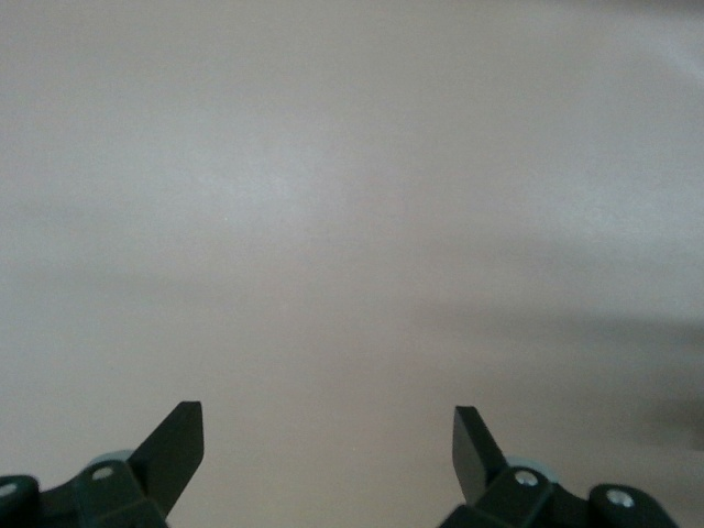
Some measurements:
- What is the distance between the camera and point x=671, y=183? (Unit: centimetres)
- 49.4 cm
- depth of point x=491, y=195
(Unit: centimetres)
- 51.6 cm
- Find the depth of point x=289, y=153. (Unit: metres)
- 0.534 m
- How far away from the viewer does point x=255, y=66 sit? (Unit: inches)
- 20.7 in
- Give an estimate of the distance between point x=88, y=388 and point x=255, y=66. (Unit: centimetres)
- 49.5 cm
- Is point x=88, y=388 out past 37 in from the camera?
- Nope
